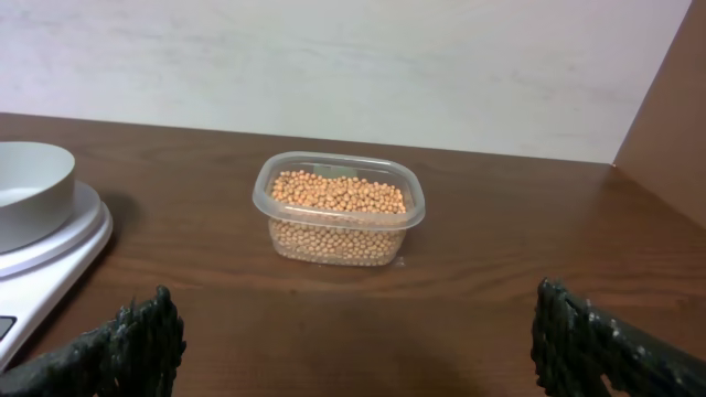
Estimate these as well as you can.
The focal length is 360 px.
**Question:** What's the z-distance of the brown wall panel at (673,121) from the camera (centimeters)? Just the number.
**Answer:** 55.8

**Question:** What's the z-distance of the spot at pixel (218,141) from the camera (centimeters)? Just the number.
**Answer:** 56.6

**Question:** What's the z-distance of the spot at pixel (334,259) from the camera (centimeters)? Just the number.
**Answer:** 34.3

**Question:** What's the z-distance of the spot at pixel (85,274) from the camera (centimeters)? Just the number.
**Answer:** 31.2

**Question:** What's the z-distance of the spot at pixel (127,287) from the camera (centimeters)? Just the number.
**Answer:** 30.4

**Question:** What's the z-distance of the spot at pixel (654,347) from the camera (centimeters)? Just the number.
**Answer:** 6.3

